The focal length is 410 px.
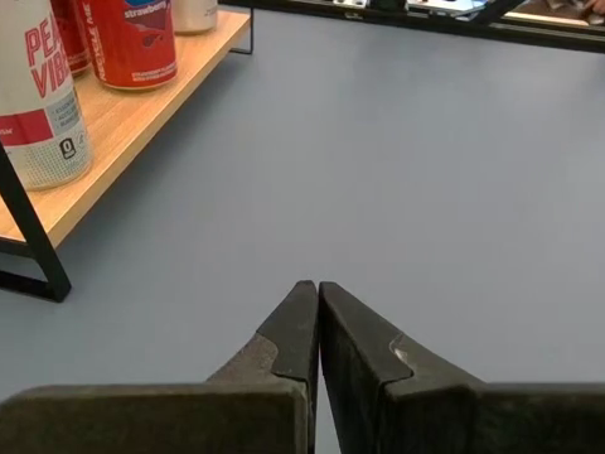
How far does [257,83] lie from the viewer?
45.9 cm

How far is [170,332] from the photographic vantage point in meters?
0.215

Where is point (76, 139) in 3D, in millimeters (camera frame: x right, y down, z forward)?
(-129, -50, 225)

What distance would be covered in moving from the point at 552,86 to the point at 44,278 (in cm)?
59.6

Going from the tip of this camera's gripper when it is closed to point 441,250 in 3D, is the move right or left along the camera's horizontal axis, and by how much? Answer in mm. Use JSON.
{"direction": "right", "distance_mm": 92}

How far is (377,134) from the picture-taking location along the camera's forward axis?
1.312 ft

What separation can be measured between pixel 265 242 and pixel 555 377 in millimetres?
181

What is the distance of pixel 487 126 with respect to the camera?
432mm

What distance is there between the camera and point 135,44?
289 mm

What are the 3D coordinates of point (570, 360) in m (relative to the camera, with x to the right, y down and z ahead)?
(0.147, 0.073, 0.230)

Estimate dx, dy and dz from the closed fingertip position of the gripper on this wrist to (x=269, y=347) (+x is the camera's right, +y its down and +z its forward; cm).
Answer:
(-1.0, 0.0, -4.1)

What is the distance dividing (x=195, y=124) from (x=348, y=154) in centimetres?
14.6

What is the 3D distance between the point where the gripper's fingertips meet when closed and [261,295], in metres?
0.135

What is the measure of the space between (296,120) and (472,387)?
0.388 m

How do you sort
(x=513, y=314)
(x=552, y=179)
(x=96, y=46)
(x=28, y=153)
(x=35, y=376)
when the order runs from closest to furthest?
(x=35, y=376), (x=28, y=153), (x=513, y=314), (x=96, y=46), (x=552, y=179)

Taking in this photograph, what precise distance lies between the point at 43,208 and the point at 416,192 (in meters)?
0.262

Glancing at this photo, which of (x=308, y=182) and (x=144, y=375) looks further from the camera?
(x=308, y=182)

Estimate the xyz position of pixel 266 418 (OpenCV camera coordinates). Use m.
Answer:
(-0.003, 0.017, 0.035)

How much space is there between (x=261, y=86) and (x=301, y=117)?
0.081m

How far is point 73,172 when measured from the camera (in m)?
0.231

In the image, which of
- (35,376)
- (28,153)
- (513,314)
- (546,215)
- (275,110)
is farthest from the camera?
(275,110)

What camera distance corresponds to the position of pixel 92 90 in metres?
0.313

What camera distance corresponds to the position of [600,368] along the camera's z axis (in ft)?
0.749

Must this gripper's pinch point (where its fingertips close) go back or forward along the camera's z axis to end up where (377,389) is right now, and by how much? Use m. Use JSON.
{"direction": "back", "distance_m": 0.050}

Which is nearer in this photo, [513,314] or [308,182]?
[513,314]

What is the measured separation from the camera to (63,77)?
208 millimetres

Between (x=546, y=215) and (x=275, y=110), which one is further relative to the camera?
(x=275, y=110)
